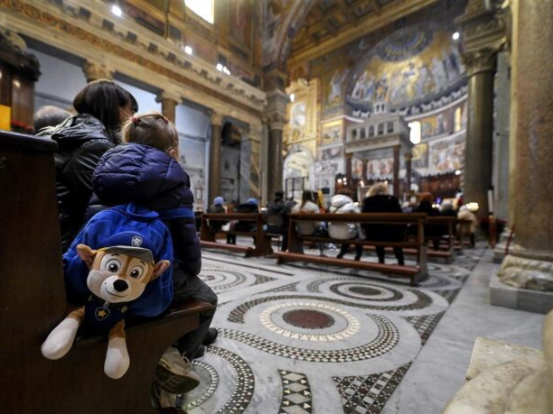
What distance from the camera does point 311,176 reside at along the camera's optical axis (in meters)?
26.4

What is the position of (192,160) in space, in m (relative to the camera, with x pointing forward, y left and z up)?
(14.46, 4.35, 2.42)

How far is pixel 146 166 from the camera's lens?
3.22 ft

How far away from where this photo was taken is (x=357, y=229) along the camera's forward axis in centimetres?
442

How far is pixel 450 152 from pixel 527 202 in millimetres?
20431

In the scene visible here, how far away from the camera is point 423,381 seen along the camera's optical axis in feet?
4.62

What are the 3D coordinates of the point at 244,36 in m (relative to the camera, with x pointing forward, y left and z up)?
(13.50, 1.54, 8.22)

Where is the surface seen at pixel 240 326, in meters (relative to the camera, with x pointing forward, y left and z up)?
(2.05, 0.26, -0.88)

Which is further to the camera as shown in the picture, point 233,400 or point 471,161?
point 471,161

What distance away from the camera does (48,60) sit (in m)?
9.87

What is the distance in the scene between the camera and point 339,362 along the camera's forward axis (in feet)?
5.24

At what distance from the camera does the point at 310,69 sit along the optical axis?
24873mm

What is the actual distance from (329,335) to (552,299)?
192cm

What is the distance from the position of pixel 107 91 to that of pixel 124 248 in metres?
1.26

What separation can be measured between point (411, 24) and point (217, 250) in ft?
73.1

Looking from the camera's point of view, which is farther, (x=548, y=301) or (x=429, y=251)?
(x=429, y=251)

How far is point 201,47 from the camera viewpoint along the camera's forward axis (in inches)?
462

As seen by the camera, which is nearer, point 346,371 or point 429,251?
point 346,371

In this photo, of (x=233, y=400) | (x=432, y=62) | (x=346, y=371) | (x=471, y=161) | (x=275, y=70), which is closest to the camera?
(x=233, y=400)

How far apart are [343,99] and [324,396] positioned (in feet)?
83.6

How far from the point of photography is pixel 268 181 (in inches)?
564

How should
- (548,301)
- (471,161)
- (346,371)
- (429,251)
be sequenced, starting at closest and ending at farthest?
(346,371), (548,301), (429,251), (471,161)

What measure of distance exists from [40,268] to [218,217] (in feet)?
18.0
